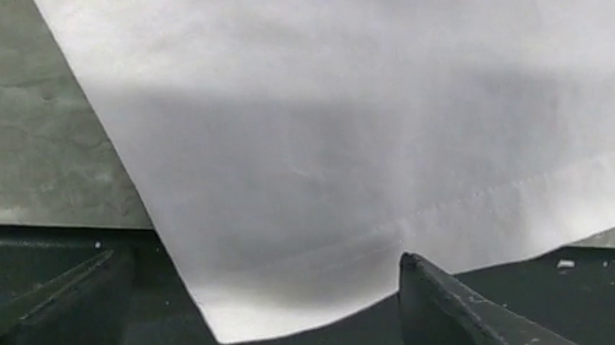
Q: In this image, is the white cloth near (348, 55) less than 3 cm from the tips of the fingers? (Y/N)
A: N
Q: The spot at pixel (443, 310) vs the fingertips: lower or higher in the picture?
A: lower
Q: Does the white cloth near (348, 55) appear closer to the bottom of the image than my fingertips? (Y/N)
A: N
